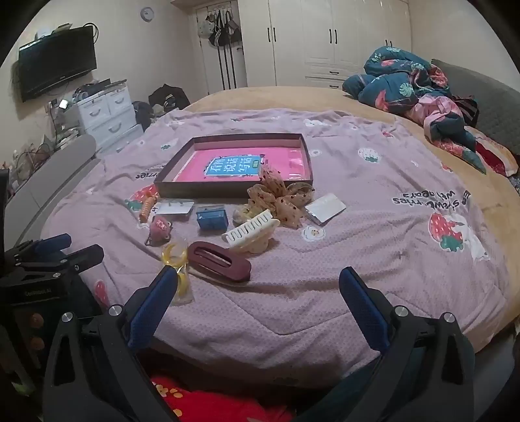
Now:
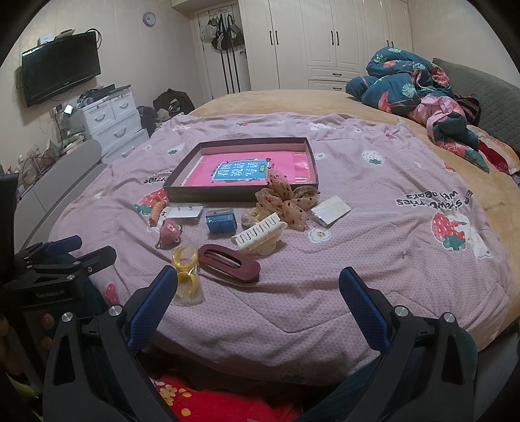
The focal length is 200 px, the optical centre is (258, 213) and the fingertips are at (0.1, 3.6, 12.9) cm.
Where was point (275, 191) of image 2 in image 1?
[268, 187]
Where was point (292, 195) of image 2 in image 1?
[285, 192]
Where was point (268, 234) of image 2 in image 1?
[260, 232]
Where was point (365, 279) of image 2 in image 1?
[363, 280]
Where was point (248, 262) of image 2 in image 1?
[239, 261]
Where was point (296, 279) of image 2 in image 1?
[288, 279]
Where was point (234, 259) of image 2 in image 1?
[225, 257]
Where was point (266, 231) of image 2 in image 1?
[258, 228]
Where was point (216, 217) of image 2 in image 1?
[207, 214]
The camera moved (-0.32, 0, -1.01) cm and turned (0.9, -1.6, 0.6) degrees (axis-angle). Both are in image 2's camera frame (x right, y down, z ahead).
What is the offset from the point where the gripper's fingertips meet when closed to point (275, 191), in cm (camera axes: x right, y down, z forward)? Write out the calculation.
In image 1: (268, 187)
Lens distortion: small
Without the rotation = (268, 187) rotated by (-0.9, 1.6, -0.6) degrees = (273, 190)
Shift in x = 273 - 275 = -2 px, too small to triangulate
Depth ~ 32.1 cm
Right of the camera = (x - centre x) * depth / focal length = (275 - 258) * 32.1 / 200 = 2.7 cm
Down from the camera = (y - centre y) * depth / focal length = (191 - 213) * 32.1 / 200 = -3.5 cm
From the fingertips = (right, down, depth) - fingertips = (2.7, -3.5, 32.1) - (0.1, 3.6, 12.9) = (2.6, -7.1, 19.2) cm
Between the fingers? no
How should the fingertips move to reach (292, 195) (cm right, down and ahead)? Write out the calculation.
In image 1: (285, 192)
Lens distortion: small
Without the rotation = (285, 192) rotated by (-0.9, 1.6, -0.6) degrees = (290, 195)
Shift in x = 290 - 292 = -2 px, too small to triangulate
Depth ~ 32.5 cm
Right of the camera = (x - centre x) * depth / focal length = (292 - 258) * 32.5 / 200 = 5.5 cm
Down from the camera = (y - centre y) * depth / focal length = (195 - 213) * 32.5 / 200 = -2.9 cm
From the fingertips = (right, down, depth) - fingertips = (5.5, -2.9, 32.5) - (0.1, 3.6, 12.9) = (5.4, -6.5, 19.6) cm
Between the fingers? no
